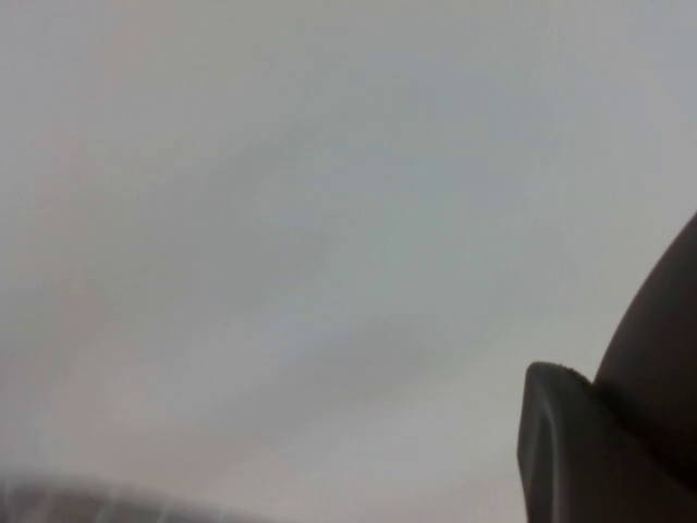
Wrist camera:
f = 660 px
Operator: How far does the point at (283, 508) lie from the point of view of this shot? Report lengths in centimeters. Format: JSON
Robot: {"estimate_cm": 56.5}
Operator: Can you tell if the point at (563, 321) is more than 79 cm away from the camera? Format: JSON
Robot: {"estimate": false}
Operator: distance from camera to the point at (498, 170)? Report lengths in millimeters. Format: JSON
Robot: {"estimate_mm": 392}
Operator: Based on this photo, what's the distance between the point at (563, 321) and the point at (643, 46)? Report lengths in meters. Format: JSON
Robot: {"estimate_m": 0.173}
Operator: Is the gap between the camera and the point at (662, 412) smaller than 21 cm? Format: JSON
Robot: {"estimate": true}
